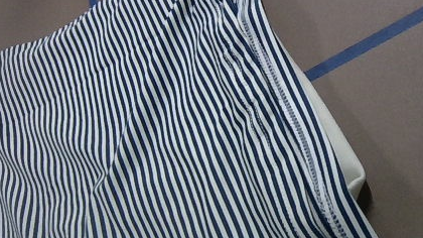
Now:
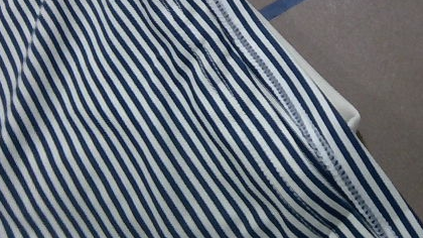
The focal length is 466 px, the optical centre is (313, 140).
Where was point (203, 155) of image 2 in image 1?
[245, 193]
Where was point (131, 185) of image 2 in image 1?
[193, 209]
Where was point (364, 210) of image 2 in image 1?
out of view
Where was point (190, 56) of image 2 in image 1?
[244, 111]
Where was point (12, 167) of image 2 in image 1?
[119, 184]
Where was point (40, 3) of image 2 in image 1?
[149, 56]
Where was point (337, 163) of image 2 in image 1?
[336, 218]
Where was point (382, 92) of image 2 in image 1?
[393, 154]
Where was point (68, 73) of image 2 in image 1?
[163, 113]
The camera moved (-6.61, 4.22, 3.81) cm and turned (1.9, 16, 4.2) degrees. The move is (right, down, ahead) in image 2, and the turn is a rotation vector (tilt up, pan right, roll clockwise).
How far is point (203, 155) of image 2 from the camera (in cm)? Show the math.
Match in image 1: (245, 193)
Lens distortion: small
Corrected for the turn = (245, 193) rotated by (-1.9, -16, -4.2) degrees = (107, 224)
Shift in x = 107 − 203 = -96 px
Pixels from centre = 107 − 313 = -206 px
Depth = (focal length × move right − pixels from centre × move ahead) ÷ shift = (466 × (-6.61) − (-206) × 3.81) ÷ (-96) = (-3080.26 − (-784.86)) ÷ (-96) = -2295.4 ÷ (-96) = 23.9 cm
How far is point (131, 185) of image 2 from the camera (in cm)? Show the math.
Match in image 1: (193, 209)
Lens distortion: small
Corrected for the turn = (193, 209) rotated by (-1.9, -16, -4.2) degrees = (45, 249)
Shift in x = 45 − 131 = -86 px
Pixels from centre = 45 − 313 = -268 px
Depth = (focal length × move right − pixels from centre × move ahead) ÷ shift = (466 × (-6.61) − (-268) × 3.81) ÷ (-86) = (-3080.26 − (-1021.08)) ÷ (-86) = -2059.18 ÷ (-86) = 23.9 cm
